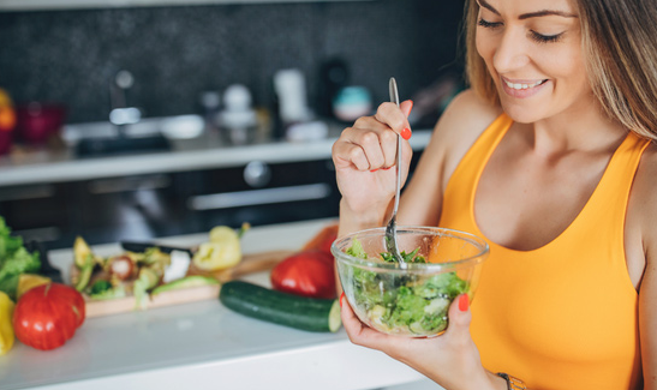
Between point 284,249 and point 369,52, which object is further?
point 369,52

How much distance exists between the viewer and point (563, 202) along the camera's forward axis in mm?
1102

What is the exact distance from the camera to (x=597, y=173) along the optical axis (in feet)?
3.54

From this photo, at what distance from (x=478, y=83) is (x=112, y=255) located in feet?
3.08

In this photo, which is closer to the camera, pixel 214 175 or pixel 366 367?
pixel 366 367

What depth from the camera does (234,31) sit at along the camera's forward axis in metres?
3.19

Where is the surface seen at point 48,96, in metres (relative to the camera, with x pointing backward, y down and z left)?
(-3.04, -0.46, 1.31)

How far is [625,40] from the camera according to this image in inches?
36.9

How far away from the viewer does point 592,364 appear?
102cm

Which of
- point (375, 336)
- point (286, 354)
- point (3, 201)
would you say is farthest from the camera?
point (3, 201)

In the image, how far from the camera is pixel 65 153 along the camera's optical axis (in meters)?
2.75

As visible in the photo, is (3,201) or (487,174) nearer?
(487,174)

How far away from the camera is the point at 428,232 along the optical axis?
3.29ft

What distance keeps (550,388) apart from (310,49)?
2529 mm

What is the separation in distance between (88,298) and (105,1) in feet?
5.75

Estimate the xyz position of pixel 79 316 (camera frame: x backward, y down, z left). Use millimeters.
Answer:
(-1191, 222, 455)

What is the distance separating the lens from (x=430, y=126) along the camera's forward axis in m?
3.02

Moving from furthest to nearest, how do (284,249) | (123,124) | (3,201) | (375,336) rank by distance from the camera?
1. (123,124)
2. (3,201)
3. (284,249)
4. (375,336)

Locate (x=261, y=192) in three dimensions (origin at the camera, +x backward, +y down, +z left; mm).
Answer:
(-2806, -10, 288)

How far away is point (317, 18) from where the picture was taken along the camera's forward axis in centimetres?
329

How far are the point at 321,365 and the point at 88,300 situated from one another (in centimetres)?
48

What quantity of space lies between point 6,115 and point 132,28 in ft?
2.37

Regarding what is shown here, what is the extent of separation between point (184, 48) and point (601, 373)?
8.53 feet
